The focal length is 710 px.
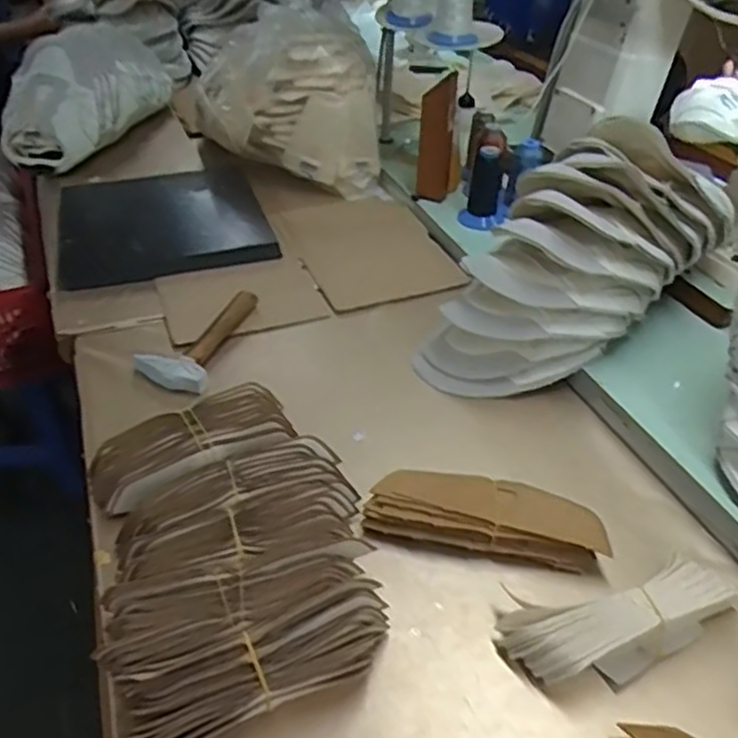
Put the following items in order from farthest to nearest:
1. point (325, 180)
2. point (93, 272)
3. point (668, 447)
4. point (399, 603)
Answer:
point (325, 180), point (93, 272), point (668, 447), point (399, 603)

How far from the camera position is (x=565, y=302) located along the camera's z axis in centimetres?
75.3

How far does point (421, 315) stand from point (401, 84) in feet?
2.404

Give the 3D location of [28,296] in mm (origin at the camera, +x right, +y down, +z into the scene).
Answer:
(-547, -117, 1145)

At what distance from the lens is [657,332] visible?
31.89 inches

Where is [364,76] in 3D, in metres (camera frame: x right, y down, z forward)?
(-0.007, -0.480, 1.165)

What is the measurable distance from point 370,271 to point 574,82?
45.9cm

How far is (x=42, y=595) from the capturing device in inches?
56.88

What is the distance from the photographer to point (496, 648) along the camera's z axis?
1.854 feet

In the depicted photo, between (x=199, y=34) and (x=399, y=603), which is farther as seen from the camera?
(x=199, y=34)

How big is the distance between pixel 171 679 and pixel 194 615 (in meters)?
0.048

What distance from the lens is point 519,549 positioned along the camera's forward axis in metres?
0.617

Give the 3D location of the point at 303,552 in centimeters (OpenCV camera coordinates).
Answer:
(-5.2, 14.7, 57.0)

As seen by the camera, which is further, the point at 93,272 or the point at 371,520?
the point at 93,272

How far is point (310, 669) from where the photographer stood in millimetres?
503

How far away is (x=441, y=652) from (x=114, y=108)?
1.148 meters

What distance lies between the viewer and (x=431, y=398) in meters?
0.822

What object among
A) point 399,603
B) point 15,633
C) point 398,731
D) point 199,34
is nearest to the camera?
point 398,731

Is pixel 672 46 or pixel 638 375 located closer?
pixel 638 375

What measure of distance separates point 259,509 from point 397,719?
0.197 metres

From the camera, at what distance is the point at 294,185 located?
1.161 metres

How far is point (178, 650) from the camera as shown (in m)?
0.514

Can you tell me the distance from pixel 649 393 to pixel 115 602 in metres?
0.563
